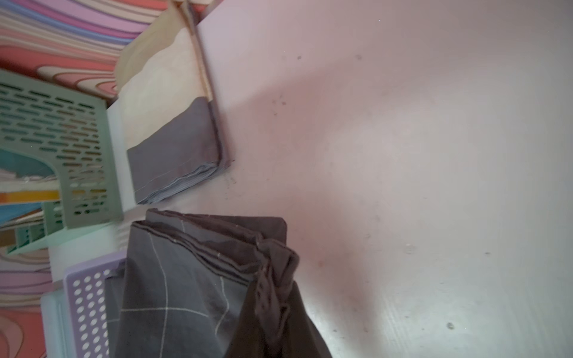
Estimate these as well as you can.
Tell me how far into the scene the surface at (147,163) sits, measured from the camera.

The surface at (147,163) sits about 0.36 m away.

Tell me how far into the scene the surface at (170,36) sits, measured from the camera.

The surface at (170,36) sits about 0.34 m away.

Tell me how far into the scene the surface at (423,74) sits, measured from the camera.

The surface at (423,74) sits about 0.20 m away.

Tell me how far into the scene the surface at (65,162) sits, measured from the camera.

The surface at (65,162) sits about 0.38 m away.

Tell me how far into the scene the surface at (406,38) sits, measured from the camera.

The surface at (406,38) sits about 0.21 m away.

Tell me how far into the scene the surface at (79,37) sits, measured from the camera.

The surface at (79,37) sits about 0.34 m away.

